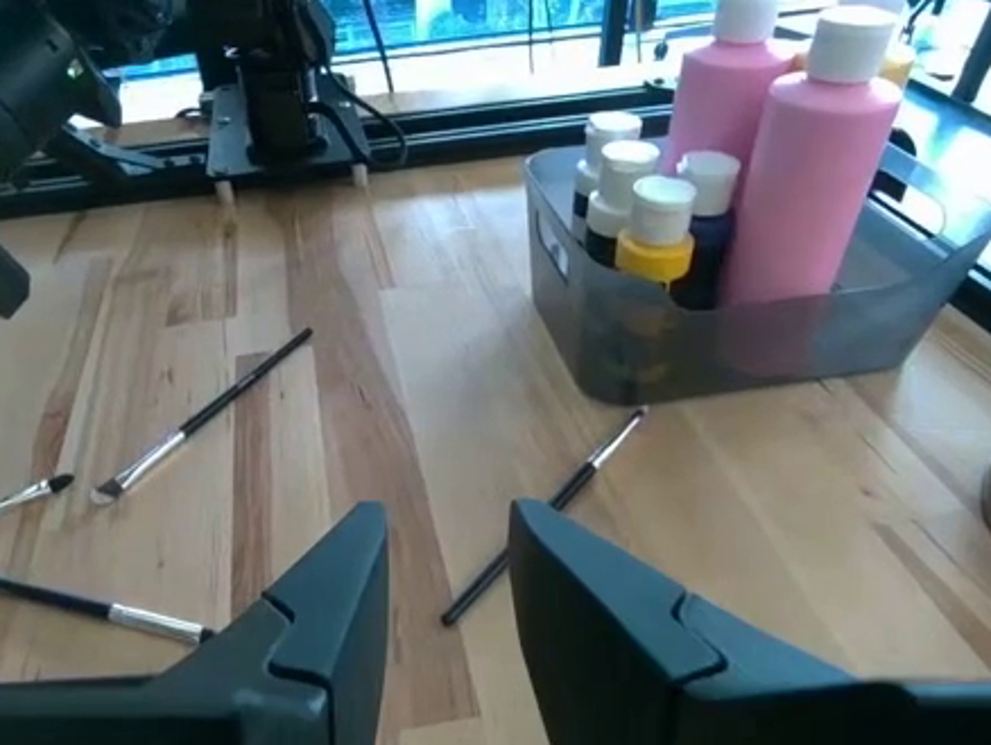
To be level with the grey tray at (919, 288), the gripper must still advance 0.24 m.
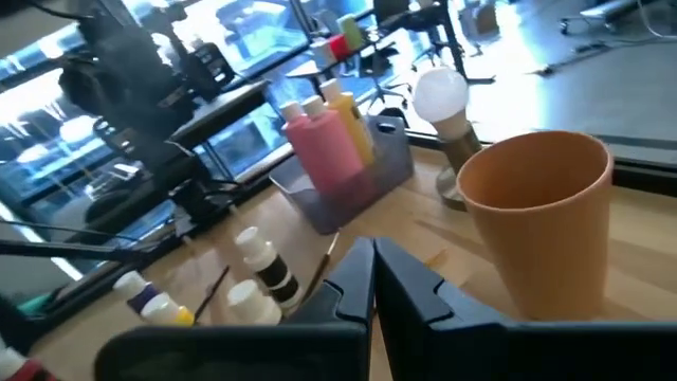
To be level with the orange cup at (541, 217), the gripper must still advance 0.07 m.
